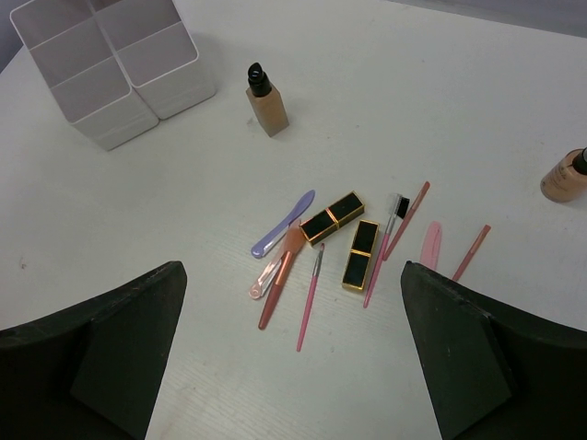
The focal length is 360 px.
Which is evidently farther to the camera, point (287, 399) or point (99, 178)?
point (99, 178)

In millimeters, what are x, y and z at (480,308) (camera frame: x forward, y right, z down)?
(91, 47, 22)

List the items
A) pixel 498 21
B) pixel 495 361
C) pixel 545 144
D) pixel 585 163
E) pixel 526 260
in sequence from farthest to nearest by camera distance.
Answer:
pixel 498 21 > pixel 545 144 > pixel 526 260 > pixel 585 163 > pixel 495 361

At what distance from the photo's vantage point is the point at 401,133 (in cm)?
44.6

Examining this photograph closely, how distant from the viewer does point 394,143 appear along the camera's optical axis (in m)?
0.443

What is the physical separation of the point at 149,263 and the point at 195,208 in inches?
3.44

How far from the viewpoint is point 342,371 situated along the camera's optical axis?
14.35 inches

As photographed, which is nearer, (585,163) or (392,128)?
(585,163)

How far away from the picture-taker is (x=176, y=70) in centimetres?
44.9

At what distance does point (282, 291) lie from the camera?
1.321ft

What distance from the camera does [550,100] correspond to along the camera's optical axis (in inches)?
16.86

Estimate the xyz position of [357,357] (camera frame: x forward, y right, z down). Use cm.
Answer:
(36.7, 6.4, 13.9)

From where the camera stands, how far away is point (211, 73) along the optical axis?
0.532m

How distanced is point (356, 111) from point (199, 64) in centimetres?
20.9

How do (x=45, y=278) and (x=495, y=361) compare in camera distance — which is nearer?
(x=495, y=361)

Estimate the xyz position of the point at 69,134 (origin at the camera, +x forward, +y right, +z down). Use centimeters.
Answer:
(53.7, -33.6, -12.8)

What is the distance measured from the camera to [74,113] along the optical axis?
456 millimetres

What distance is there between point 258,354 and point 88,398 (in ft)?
1.048

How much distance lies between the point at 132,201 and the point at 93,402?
0.433m

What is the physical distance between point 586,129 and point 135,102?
1.775 ft

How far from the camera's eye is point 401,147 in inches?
17.30

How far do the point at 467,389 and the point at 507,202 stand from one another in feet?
1.195

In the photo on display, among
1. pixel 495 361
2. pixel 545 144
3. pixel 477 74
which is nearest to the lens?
pixel 495 361
